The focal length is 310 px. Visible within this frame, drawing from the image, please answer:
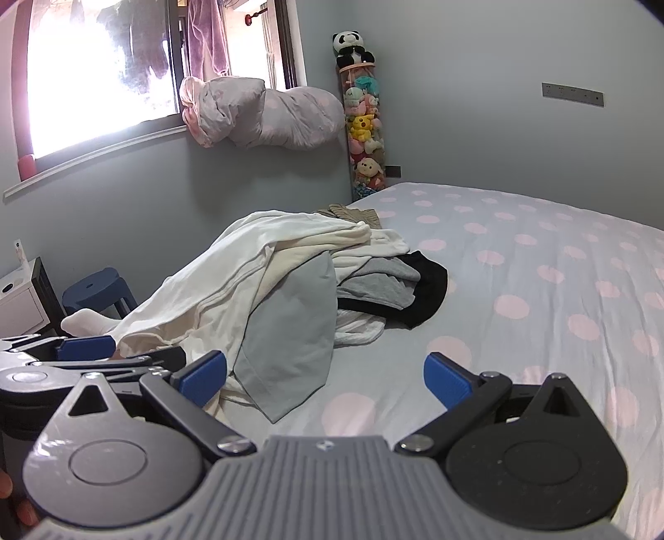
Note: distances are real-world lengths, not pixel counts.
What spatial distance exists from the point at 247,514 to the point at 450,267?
0.637 m

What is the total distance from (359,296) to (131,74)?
1625 millimetres

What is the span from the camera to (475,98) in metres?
1.555

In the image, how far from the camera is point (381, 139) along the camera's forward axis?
2.093m

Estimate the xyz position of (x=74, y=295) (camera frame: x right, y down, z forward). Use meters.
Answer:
(-0.907, 0.068, 0.826)

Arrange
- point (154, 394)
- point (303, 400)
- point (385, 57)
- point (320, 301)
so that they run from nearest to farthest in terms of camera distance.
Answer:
point (154, 394) → point (303, 400) → point (320, 301) → point (385, 57)

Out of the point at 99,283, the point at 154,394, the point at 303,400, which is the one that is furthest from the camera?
the point at 99,283

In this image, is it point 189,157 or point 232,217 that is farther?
point 232,217

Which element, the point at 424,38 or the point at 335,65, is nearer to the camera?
the point at 424,38

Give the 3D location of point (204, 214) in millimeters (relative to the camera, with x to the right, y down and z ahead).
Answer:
(-634, -321, 1477)

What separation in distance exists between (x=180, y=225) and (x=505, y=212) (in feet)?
4.617

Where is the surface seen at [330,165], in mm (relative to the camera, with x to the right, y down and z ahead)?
(21, -799, 2107)

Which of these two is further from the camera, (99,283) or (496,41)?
(496,41)

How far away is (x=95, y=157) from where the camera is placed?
0.963 m

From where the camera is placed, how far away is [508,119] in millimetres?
1478

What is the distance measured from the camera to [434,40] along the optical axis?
151.3 centimetres

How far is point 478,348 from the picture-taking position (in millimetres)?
399

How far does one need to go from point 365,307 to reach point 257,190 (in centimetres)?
142.3

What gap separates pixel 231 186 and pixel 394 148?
1.255 metres

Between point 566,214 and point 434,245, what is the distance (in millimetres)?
621

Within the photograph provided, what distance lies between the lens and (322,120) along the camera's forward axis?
173.8 centimetres

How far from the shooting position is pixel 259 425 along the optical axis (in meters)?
0.338

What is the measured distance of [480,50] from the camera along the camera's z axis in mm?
1369
